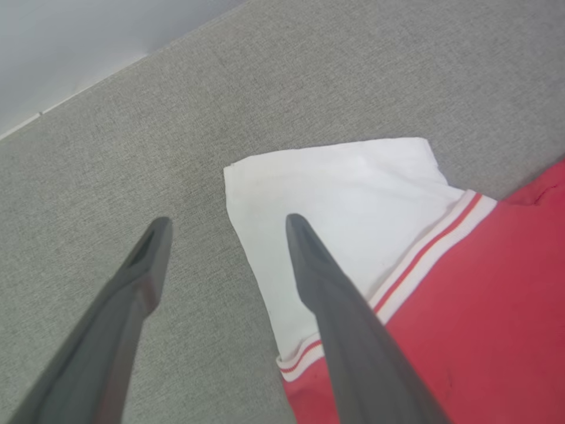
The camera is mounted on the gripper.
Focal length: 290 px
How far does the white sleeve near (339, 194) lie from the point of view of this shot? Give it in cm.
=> 19 centimetres.
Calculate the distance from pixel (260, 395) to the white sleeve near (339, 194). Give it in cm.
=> 14 centimetres.
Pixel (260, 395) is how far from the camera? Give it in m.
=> 0.18 metres.
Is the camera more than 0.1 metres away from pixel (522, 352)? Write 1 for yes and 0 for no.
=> 1
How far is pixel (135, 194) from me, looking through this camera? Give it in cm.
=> 19 centimetres.
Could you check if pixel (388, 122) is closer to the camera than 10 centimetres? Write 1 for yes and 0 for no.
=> 0
